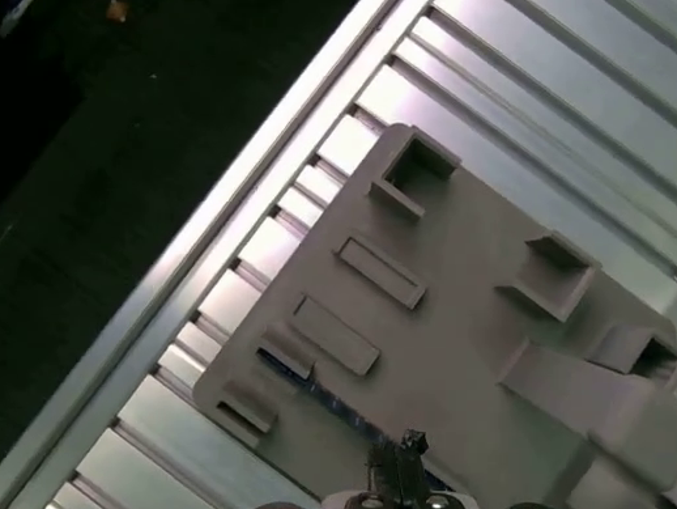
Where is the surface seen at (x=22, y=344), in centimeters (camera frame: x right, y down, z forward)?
(-67.4, 19.3, 112.8)

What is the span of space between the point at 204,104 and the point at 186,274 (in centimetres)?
91.1

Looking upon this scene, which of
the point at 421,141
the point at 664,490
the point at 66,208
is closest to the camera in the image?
the point at 664,490

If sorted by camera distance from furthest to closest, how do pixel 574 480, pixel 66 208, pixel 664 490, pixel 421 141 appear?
pixel 66 208 → pixel 574 480 → pixel 421 141 → pixel 664 490

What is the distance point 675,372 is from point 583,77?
18.2 centimetres

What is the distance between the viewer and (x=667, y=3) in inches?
12.46

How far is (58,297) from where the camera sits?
3.702ft

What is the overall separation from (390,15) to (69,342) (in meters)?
1.06

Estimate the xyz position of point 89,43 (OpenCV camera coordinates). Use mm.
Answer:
(-551, -467, 1158)

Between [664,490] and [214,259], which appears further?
[214,259]

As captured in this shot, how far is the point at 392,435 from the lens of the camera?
11.90 inches

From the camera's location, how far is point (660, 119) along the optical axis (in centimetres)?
31.3

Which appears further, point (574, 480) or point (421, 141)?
point (574, 480)

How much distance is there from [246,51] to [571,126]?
97.3cm

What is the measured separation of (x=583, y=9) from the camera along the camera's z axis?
0.32 m

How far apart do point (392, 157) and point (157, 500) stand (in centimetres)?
24.2

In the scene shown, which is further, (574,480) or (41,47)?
(41,47)

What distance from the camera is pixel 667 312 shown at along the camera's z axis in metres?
0.31

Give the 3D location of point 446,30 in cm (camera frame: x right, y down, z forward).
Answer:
(6.8, -14.2, 32.3)

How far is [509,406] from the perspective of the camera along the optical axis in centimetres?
30.2

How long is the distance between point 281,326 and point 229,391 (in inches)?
1.83

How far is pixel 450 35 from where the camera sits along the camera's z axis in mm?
320

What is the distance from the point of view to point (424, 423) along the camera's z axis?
30.3 centimetres
